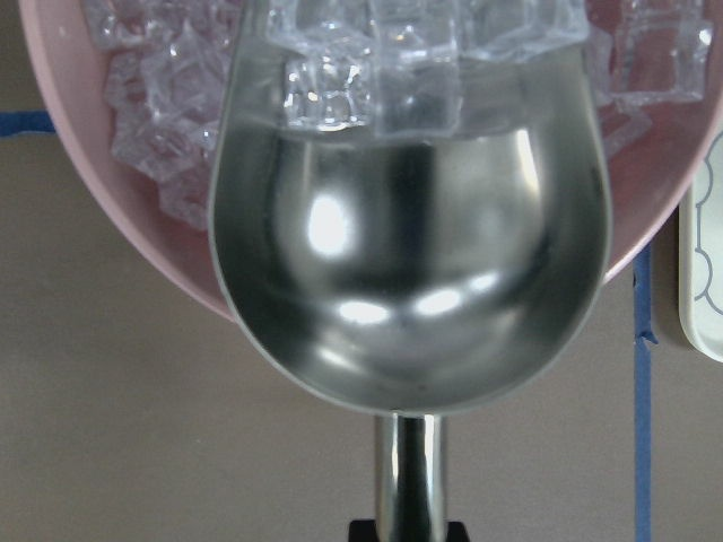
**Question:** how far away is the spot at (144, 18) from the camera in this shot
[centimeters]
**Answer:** 15.8

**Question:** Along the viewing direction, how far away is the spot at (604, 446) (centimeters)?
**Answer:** 28.7

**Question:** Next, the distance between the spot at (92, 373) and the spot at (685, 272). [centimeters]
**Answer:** 29.5

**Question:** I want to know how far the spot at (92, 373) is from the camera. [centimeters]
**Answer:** 23.3

